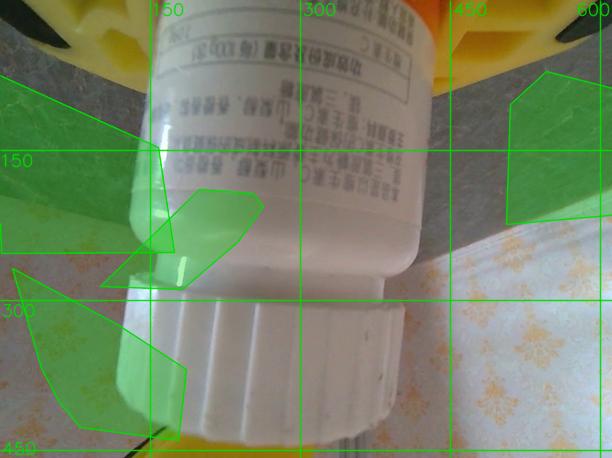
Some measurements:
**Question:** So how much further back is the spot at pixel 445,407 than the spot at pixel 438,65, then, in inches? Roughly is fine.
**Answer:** 19

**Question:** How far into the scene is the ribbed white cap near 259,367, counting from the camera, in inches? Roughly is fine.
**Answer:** 2

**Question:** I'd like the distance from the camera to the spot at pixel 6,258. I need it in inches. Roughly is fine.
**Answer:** 20

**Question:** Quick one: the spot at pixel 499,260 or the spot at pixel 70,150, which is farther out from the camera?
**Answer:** spot at pixel 499,260

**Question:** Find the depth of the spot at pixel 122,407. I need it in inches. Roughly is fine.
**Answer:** 20

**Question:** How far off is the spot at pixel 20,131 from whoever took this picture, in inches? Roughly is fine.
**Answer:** 15

